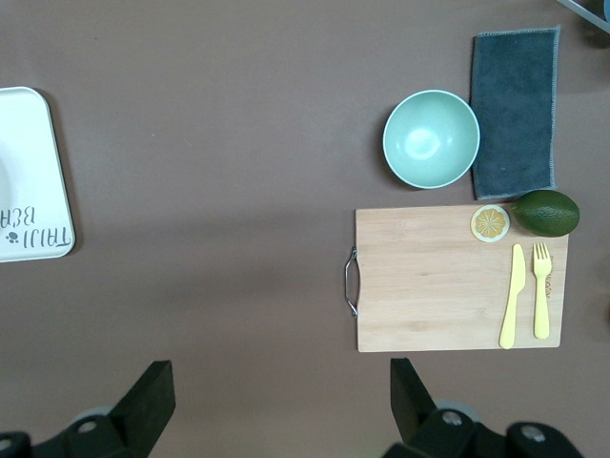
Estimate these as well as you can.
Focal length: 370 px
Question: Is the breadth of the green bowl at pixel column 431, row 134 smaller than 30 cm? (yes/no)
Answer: Yes

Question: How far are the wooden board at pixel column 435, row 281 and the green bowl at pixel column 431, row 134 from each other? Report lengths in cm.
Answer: 22.9 cm

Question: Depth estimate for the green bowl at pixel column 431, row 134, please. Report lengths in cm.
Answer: About 54.5 cm from the camera.

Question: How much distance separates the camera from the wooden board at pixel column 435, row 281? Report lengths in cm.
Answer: Around 58.5 cm.

